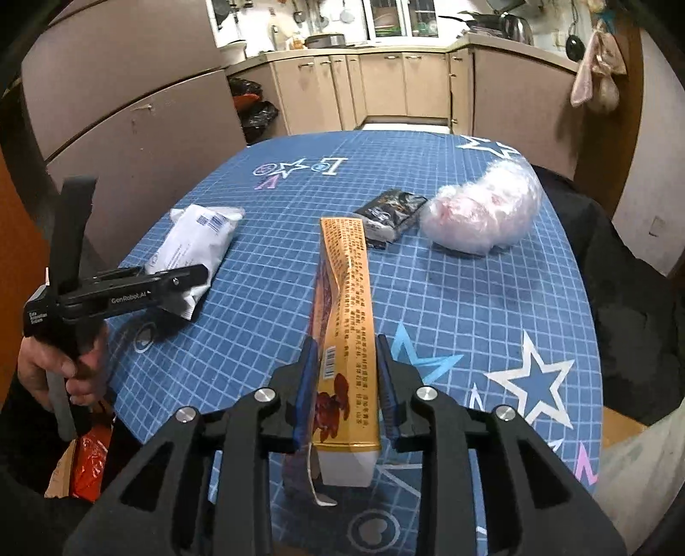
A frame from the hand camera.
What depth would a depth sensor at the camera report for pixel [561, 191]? About 57.3 centimetres
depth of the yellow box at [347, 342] About 10.6 centimetres
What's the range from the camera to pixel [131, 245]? About 44.5 centimetres
